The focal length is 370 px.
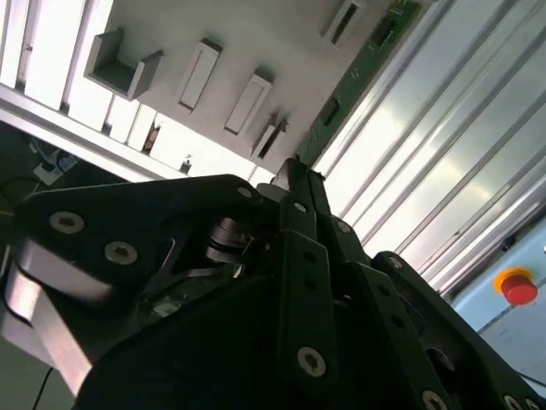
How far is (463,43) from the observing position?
0.287m

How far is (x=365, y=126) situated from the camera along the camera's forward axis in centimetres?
32.7

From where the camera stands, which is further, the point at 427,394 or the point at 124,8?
the point at 124,8

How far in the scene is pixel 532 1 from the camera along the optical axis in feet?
0.883

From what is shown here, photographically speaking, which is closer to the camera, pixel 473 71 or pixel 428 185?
pixel 473 71

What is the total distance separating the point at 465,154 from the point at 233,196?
0.295 meters

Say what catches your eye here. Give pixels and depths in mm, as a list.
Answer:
- red button (517, 287): 347 mm

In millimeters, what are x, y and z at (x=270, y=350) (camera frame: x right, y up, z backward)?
(-1, -27, -68)

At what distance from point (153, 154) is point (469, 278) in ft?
1.194

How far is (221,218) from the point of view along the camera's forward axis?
108 millimetres

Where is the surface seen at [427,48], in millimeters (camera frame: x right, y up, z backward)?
(124, 125, -290)

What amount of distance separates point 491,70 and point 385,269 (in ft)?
0.859

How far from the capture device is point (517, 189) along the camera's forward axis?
351 millimetres

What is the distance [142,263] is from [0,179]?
1620 mm

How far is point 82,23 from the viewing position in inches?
11.61

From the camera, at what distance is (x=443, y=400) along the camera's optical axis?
68 mm

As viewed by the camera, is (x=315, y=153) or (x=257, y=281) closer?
(x=257, y=281)

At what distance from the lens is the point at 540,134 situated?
1.054 feet
